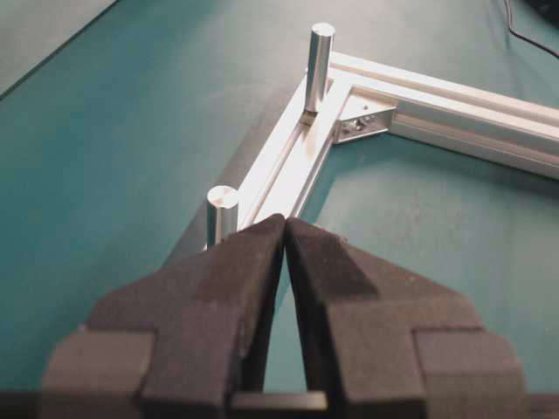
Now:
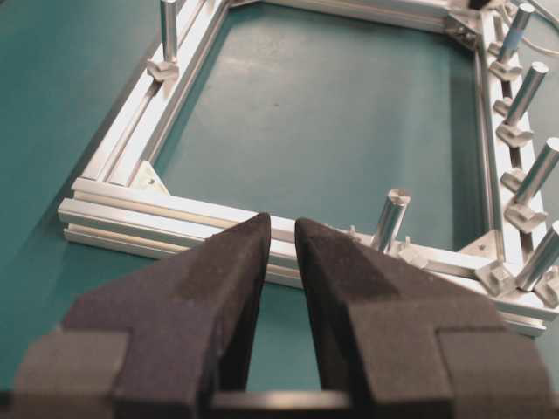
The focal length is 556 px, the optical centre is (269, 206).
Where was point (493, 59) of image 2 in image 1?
out of view
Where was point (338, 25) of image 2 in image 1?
[508, 187]
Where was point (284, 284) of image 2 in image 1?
out of view
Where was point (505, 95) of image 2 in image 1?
out of view
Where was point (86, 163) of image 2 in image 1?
out of view
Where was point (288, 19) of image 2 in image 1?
[425, 170]
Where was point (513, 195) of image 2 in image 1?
out of view
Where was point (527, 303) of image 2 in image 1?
out of view
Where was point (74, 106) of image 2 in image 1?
[46, 342]
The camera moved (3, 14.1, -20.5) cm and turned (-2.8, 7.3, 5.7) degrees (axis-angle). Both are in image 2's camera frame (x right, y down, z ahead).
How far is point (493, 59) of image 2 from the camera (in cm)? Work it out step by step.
Same point in image 1: out of view, so can't triangulate
Estimated depth ≈ 49.1 cm
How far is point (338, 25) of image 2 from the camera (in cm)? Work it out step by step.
Same point in image 1: (508, 187)
Lens distortion: small
With the camera's turn undone = (508, 187) rotated by (2.8, -7.3, -5.7) degrees = (425, 142)
Disparity in y = 142 - 25 = 117 px
Pixels from centre = 142 - 206 = -64 px
Depth = (focal length * move down - pixels from centre * move ahead) / disparity = (556 * 14.1 - (-64) * (-20.5)) / 117 = (7839.6 - 1312) / 117 = 6527.6 / 117 = 55.8 cm
